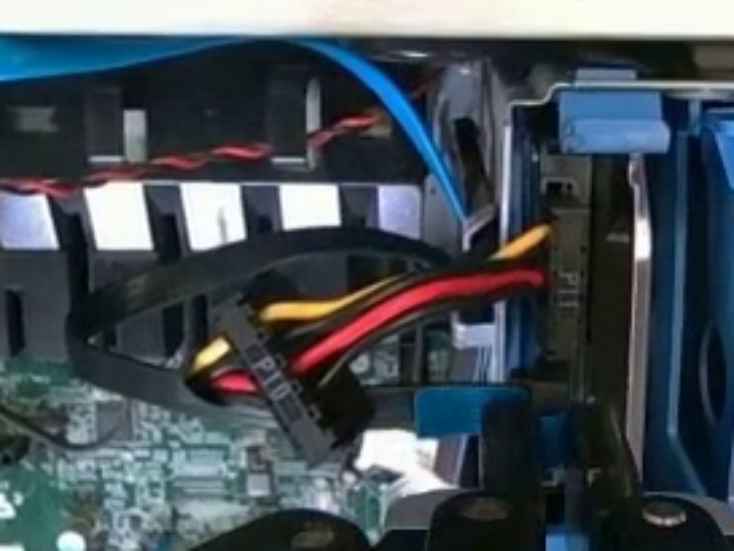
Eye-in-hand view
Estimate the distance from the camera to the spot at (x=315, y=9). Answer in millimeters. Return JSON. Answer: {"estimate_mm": 145}
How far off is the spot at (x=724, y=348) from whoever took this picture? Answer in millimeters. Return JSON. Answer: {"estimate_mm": 204}
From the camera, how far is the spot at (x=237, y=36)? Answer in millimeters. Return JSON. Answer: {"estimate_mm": 148}
